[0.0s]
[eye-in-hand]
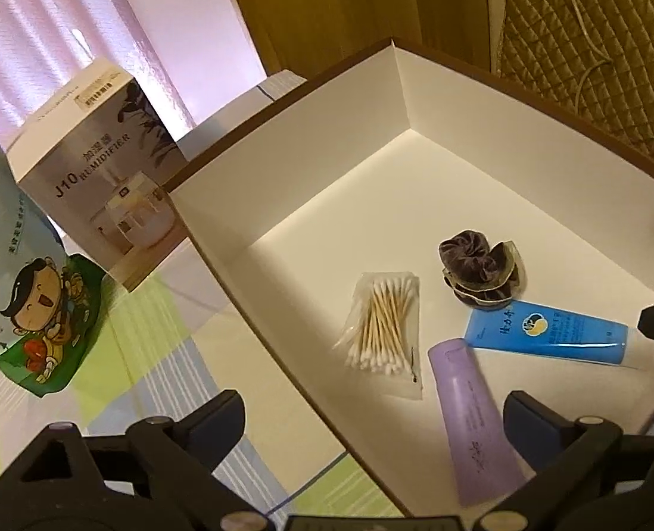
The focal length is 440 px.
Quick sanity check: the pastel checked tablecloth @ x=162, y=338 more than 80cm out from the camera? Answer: no
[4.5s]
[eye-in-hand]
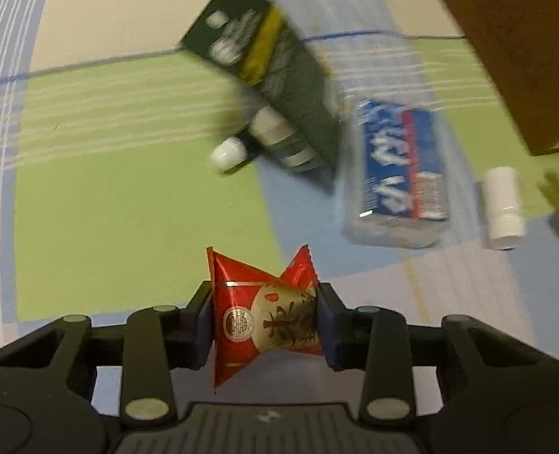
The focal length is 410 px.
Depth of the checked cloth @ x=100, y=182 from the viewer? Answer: roughly 21.2cm
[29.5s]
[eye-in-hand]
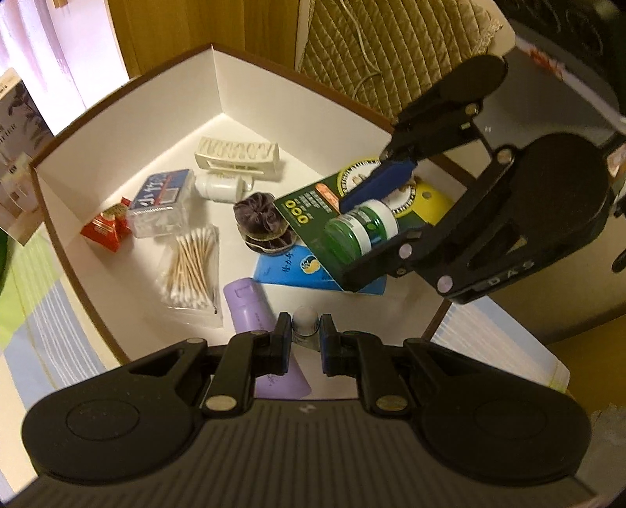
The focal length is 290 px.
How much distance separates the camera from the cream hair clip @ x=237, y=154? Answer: roughly 26.8cm
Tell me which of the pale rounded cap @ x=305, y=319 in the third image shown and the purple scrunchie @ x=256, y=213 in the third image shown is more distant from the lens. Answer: the purple scrunchie
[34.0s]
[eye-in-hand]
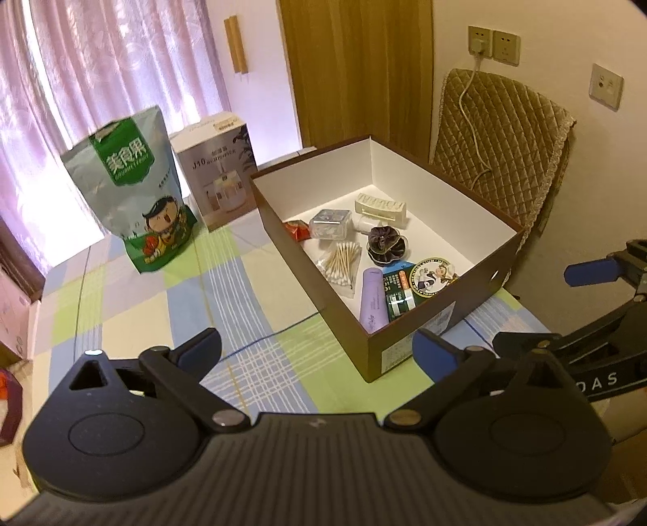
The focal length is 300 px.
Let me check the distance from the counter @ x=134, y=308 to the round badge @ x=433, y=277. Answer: roughly 47.1cm
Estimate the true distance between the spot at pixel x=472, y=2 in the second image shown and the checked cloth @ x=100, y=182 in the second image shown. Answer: roughly 31.5cm
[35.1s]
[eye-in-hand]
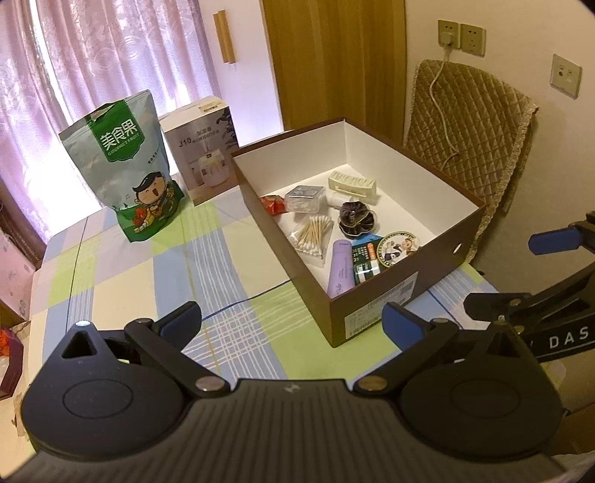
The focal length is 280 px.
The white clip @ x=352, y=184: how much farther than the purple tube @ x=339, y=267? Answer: roughly 9.3cm
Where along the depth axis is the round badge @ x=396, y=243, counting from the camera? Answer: roughly 37.9cm
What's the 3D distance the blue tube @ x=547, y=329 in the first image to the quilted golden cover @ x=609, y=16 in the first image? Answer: roughly 53.0cm
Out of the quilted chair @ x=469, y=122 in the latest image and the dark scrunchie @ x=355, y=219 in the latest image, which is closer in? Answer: the dark scrunchie
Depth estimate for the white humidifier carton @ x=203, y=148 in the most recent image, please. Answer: roughly 48.4cm
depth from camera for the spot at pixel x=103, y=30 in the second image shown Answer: roughly 25.1cm
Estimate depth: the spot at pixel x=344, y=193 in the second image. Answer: roughly 23.0cm
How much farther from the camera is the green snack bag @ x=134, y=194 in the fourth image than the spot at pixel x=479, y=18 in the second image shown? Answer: 13.1cm
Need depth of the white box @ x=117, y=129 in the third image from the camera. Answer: roughly 23.8cm
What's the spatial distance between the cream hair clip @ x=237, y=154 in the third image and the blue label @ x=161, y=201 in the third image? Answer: roughly 8.8cm
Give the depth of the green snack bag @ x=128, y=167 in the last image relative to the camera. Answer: roughly 41.5cm
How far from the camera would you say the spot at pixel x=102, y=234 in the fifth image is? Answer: roughly 53.3cm
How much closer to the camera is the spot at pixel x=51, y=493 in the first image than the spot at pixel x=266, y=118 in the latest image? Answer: 76.0cm
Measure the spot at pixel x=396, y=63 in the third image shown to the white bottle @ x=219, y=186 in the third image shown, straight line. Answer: roughly 48.7cm
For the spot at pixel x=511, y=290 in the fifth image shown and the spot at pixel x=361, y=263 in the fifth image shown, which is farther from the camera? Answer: the spot at pixel x=511, y=290 in the fifth image shown
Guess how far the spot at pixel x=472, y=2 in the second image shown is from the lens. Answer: roughly 28.0cm
